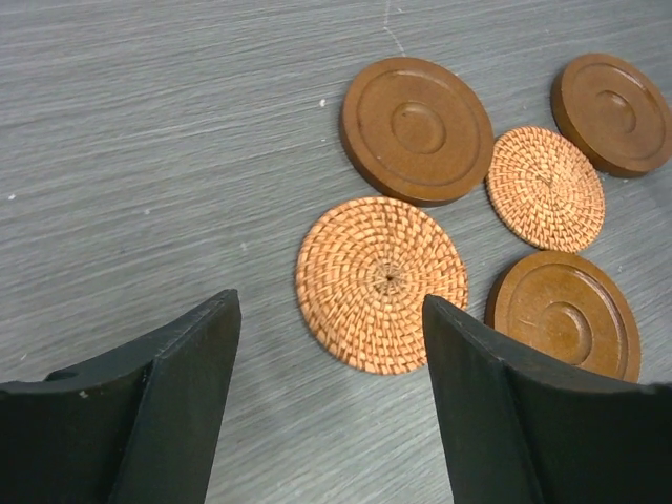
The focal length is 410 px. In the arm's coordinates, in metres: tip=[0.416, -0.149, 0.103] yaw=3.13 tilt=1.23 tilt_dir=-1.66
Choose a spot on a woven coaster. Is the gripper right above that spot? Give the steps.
Woven coaster: at (544, 188)
Where the gripper would land: (295, 334)
Error right in the picture ≈ 0.172 m
Error up in the picture ≈ 0.109 m
Picture right, in the arm's axes = (cos(yaw), sin(yaw)) = (cos(3.13), sin(3.13)) = (-1.000, 0.012)
Picture up, in the arm's axes = (-sin(yaw), cos(yaw)) = (-0.012, -1.000)
Move = error right × picture right + error up × picture up = 0.172 × (-1.000, 0.012) + 0.109 × (-0.012, -1.000) = (-0.173, -0.107) m
New position = tip + move = (0.416, -0.149) + (-0.173, -0.107) = (0.243, -0.256) m
Distance to move = √((-0.173)² + (-0.107)²) = 0.203 m
Lined up (within 0.02 m)? 0.203 ≥ 0.02, so no
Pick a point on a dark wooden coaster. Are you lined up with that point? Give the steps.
Dark wooden coaster: at (553, 301)
Where the gripper would land: (295, 334)
Error right in the picture ≈ 0.167 m
Error up in the picture ≈ 0.028 m
Picture right, in the arm's axes = (cos(yaw), sin(yaw)) = (cos(3.13), sin(3.13)) = (-1.000, 0.012)
Picture up, in the arm's axes = (-sin(yaw), cos(yaw)) = (-0.012, -1.000)
Move = error right × picture right + error up × picture up = 0.167 × (-1.000, 0.012) + 0.028 × (-0.012, -1.000) = (-0.167, -0.026) m
New position = tip + move = (0.416, -0.149) + (-0.167, -0.026) = (0.249, -0.175) m
Distance to move = √((-0.167)² + (-0.026)²) = 0.169 m
Lined up (within 0.02 m)? 0.169 ≥ 0.02, so no
